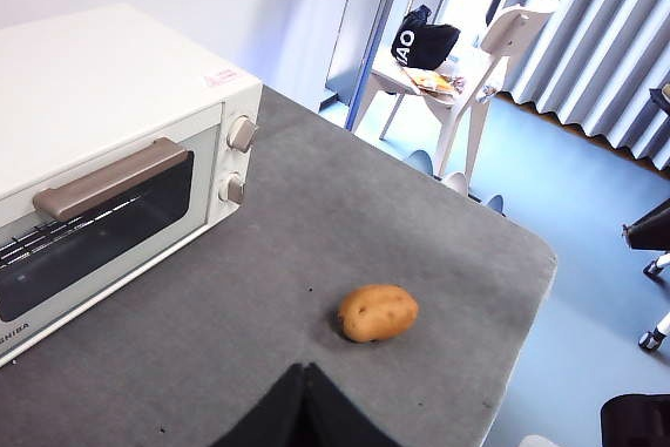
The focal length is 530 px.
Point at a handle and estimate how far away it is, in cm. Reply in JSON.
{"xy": [63, 202], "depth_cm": 38.8}
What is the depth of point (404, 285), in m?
0.70
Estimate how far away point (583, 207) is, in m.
2.50
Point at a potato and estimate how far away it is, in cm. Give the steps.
Pixel: (377, 311)
Edge pixels: (338, 316), (418, 307)
Size in the image = √((418 - 338)² + (316 - 307)²) = 81 px
True size ≈ 9.2 cm
Distance = focal length · true size / size in the image = 530 · 9.2 / 81 = 60.2 cm
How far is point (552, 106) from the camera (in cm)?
307.5
